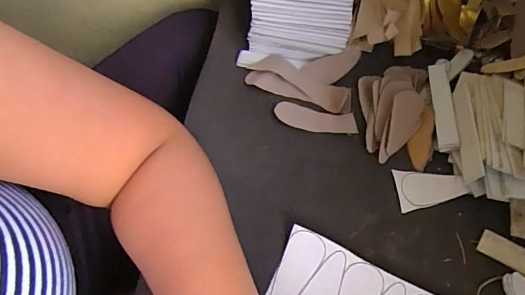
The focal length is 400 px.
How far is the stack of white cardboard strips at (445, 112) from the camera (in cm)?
42.5
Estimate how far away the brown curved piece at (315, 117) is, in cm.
41.6
